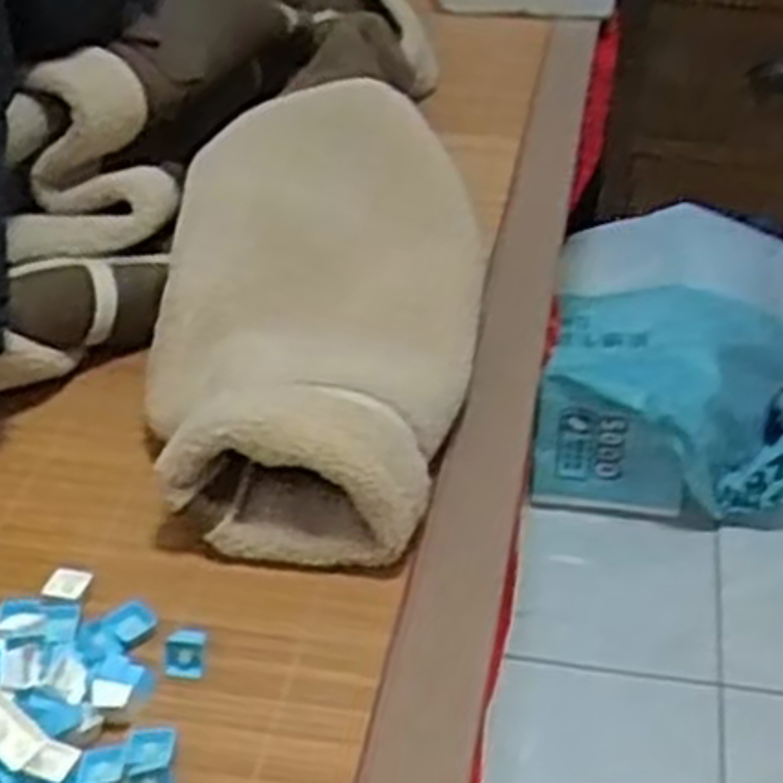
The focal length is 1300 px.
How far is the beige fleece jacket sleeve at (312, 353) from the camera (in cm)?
75.9
